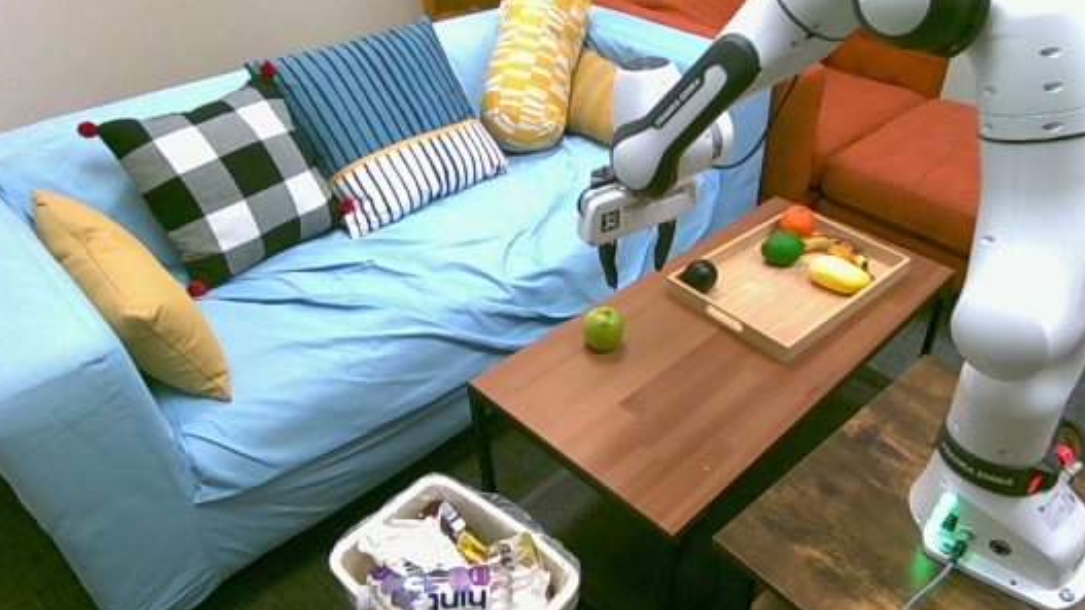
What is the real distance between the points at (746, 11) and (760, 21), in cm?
2.4
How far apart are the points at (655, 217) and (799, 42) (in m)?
0.417
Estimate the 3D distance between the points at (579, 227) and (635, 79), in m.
0.230
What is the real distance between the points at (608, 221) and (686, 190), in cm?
14.2
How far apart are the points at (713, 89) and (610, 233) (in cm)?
33.7
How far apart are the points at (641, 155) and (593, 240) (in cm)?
21.6
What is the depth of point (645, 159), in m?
0.989
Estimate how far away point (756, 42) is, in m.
0.876
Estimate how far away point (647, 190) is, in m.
1.014
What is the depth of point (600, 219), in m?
1.162
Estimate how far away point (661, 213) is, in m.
1.230
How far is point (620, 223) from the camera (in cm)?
119.0
